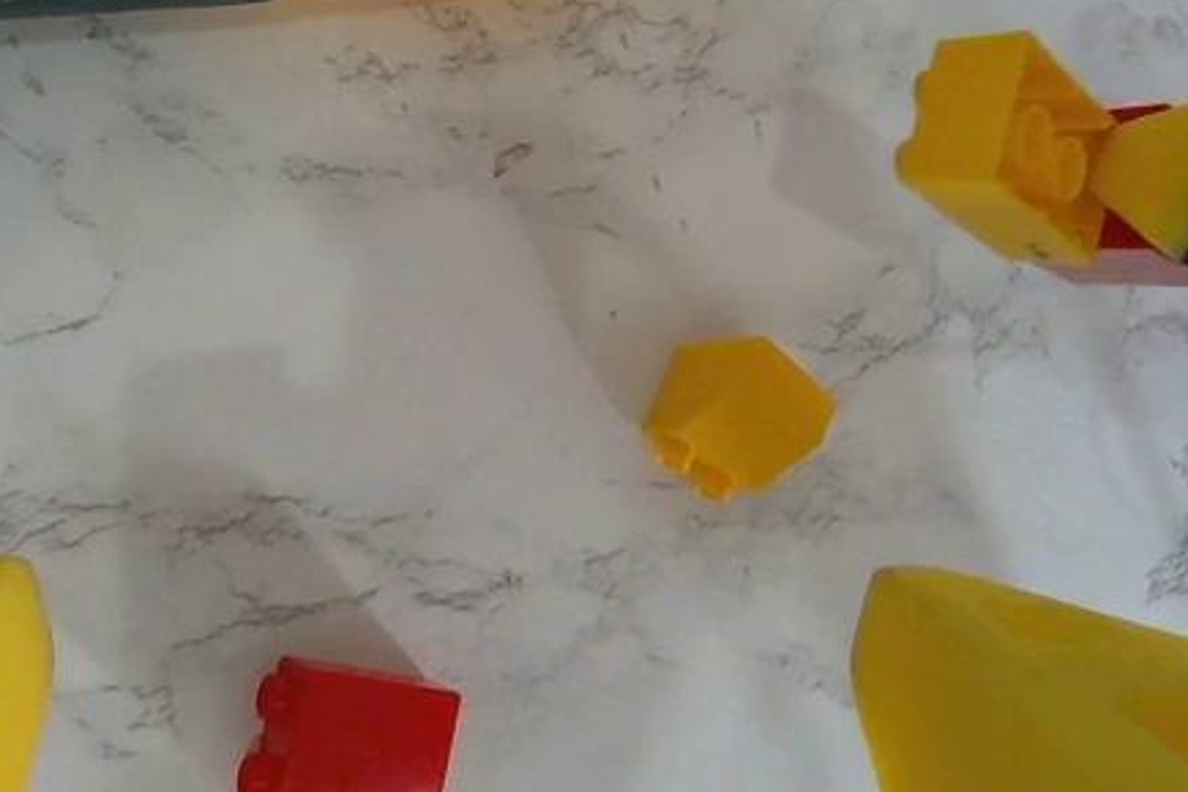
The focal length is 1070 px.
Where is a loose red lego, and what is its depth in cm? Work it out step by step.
Pixel: (356, 749)
Edge pixels: (255, 739), (449, 772)
Size in pixels = √((449 − 255)² + (772 − 739)²) = 197 px
True size ≈ 4.3 cm
Distance = focal length × true size / size in pixels = 1070 × 4.3 / 197 = 23.4 cm
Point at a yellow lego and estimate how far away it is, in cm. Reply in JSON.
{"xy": [1011, 143], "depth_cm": 20.8}
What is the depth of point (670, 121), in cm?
30.6
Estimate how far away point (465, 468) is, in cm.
26.0
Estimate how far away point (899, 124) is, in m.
0.357
